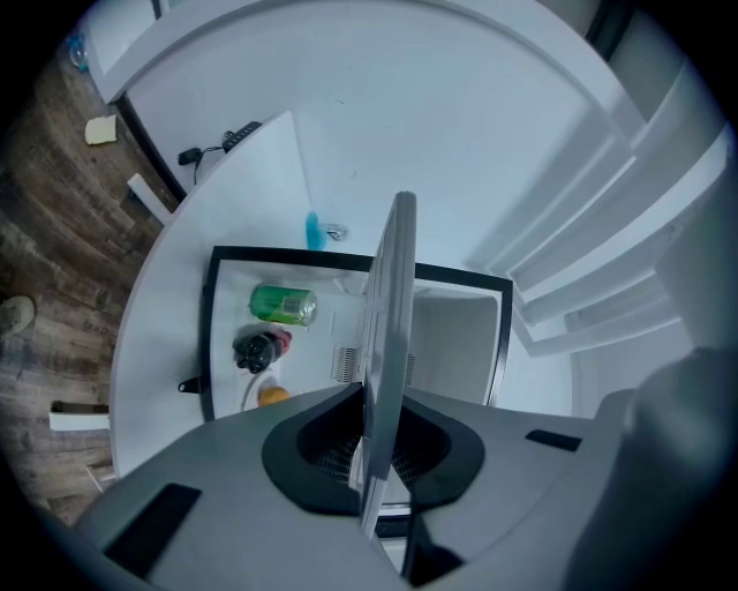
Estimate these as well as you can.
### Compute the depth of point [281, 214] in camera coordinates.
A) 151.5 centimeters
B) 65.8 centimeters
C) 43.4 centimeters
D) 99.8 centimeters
C

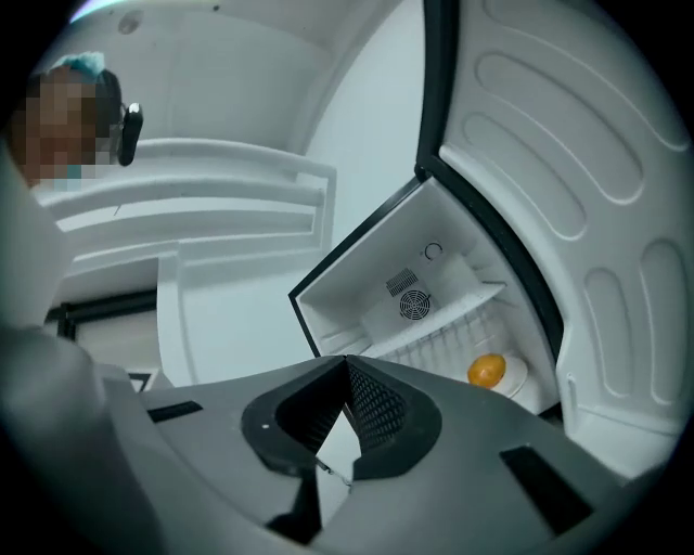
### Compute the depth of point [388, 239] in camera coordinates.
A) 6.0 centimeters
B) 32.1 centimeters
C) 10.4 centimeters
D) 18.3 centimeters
B

